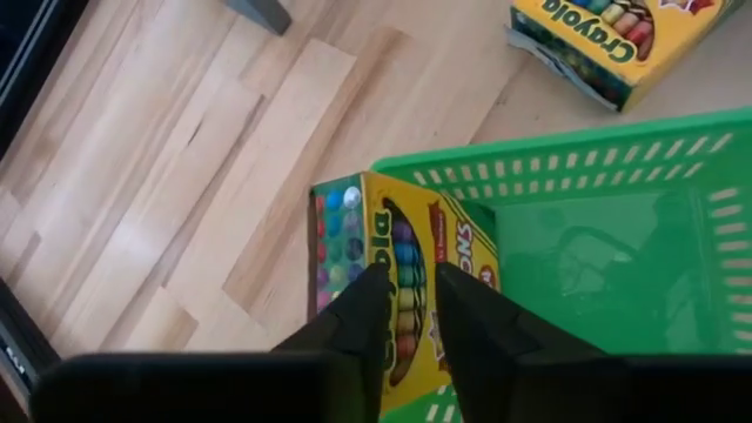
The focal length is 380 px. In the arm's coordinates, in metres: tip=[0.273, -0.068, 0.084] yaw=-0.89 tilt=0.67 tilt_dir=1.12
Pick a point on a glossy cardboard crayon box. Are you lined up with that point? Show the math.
Glossy cardboard crayon box: pixel (388, 222)
Where the gripper would land if lowered vertically: (417, 282)
Error right in the picture ≈ -0.006 m
Error up in the picture ≈ 0.016 m
Picture right, in the arm's axes = (cos(yaw), sin(yaw)) = (cos(-0.89), sin(-0.89)) = (0.629, -0.777)
Picture up, in the arm's axes = (-sin(yaw), cos(yaw)) = (0.777, 0.629)
Move = error right × picture right + error up × picture up = -0.006 × (0.629, -0.777) + 0.016 × (0.777, 0.629) = (0.009, 0.015) m
Goal = tip + move = (0.273, -0.068) + (0.009, 0.015) = (0.282, -0.053) m
Length of the move = √(0.009² + 0.015²) = 0.017 m
Lined up (within 0.02 m)? 0.017 < 0.02, so yes
